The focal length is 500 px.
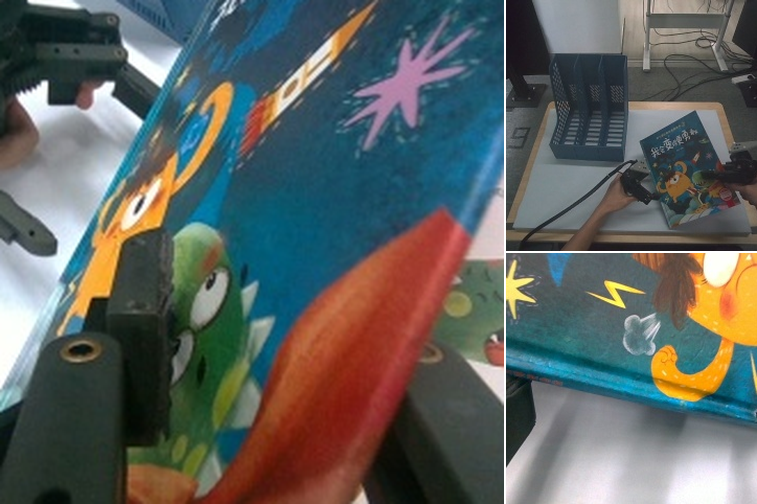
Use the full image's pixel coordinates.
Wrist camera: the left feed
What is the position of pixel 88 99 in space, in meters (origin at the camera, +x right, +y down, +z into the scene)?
(-0.097, -0.090, 0.282)

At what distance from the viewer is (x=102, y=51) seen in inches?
10.02

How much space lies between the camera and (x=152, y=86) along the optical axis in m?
0.26

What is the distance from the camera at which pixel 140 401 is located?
76 mm

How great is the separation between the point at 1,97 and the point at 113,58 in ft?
0.20

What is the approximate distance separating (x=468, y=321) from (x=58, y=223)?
22.9 centimetres

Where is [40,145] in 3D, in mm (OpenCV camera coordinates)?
(-152, -77, 339)

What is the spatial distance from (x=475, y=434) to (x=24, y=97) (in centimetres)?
40.4

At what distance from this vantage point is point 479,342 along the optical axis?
211 millimetres

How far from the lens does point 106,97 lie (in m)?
0.35

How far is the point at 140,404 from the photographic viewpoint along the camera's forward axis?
0.251 feet

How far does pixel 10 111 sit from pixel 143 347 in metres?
0.27

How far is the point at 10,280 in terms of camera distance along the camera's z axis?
0.29 meters

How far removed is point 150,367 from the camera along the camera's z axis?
7.5 centimetres

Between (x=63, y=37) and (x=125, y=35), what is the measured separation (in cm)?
13.3

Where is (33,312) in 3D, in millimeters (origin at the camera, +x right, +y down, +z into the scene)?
(-128, 36, 277)

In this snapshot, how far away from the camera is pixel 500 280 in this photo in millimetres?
222

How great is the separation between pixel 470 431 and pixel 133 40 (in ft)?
1.24
